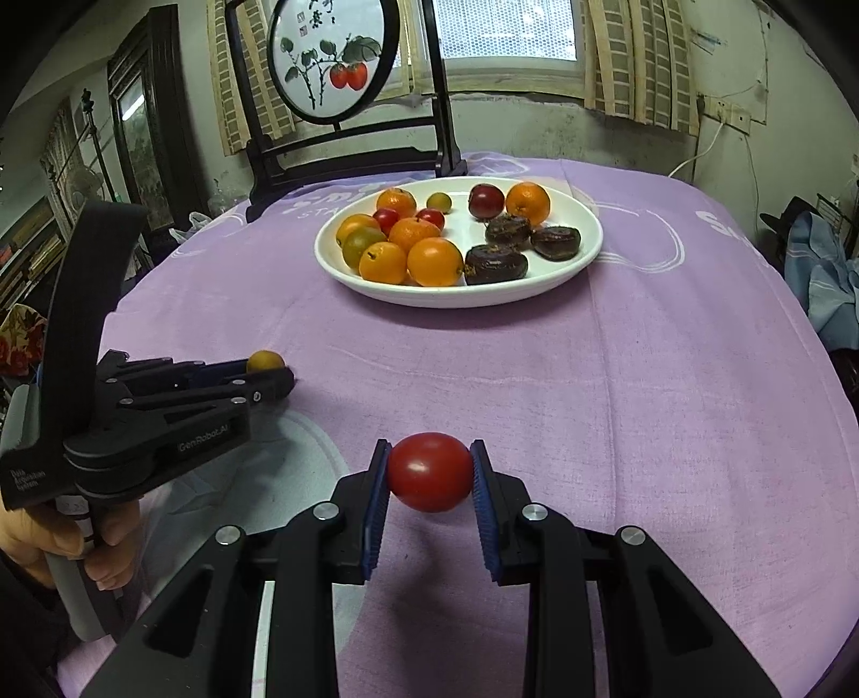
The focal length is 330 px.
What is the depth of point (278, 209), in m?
0.47
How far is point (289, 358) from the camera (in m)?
0.22
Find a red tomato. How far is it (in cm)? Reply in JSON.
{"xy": [429, 472], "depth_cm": 10.0}
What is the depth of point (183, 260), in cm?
39.3
